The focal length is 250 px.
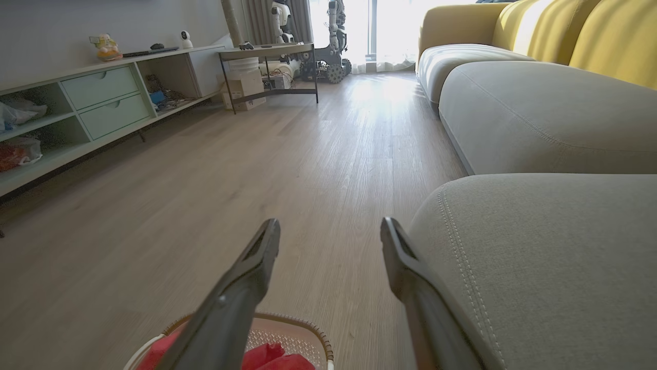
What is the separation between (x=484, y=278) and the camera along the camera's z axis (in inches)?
9.65

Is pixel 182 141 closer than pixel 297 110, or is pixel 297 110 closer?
pixel 182 141

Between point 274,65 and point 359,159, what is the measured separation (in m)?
2.177

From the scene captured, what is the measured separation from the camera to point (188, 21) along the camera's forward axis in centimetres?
229.3

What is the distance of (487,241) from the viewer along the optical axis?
0.903 feet

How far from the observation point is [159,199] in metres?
1.106

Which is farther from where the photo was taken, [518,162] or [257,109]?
[257,109]

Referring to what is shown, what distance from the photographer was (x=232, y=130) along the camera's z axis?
1.845 metres

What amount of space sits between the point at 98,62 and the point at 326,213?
184.6 centimetres

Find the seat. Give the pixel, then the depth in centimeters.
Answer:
[539, 267], 23.0 centimeters

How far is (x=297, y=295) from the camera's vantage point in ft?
2.093

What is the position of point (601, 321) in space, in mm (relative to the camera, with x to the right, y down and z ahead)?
(205, 101, 180)

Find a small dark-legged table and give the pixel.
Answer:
(266, 56)

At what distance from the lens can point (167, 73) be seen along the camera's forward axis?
1.968 metres

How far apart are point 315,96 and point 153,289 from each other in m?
2.182

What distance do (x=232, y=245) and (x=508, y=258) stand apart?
29.70 inches

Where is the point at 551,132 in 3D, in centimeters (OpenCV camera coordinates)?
(47.7, -11.2, 53.2)

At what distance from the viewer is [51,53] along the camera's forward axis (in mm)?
1342

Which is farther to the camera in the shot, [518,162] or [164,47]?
[164,47]
